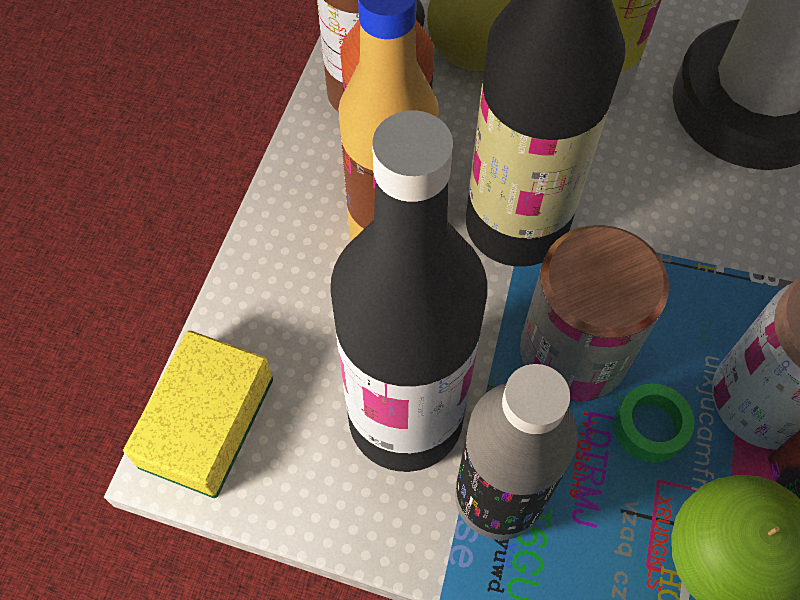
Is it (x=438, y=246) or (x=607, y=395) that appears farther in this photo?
(x=607, y=395)

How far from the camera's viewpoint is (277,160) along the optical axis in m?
0.706

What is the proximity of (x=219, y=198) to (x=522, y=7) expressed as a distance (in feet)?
4.039

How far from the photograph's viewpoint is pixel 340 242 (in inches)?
26.51

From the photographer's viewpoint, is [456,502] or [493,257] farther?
[493,257]

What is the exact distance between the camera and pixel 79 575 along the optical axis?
1.357 metres

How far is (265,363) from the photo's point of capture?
594mm

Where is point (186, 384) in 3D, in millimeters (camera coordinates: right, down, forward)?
(-135, 53, 585)

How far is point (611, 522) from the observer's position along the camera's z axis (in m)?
0.581

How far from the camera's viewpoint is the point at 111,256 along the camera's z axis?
5.240 feet

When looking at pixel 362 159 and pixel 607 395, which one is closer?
pixel 362 159

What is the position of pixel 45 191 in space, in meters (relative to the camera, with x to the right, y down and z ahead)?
(-0.633, -0.194, 1.656)

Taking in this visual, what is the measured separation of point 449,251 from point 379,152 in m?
0.076

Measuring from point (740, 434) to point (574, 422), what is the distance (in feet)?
0.588

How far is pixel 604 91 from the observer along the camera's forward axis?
19.86 inches

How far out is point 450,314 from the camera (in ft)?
1.382

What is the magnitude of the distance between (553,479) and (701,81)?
14.69 inches
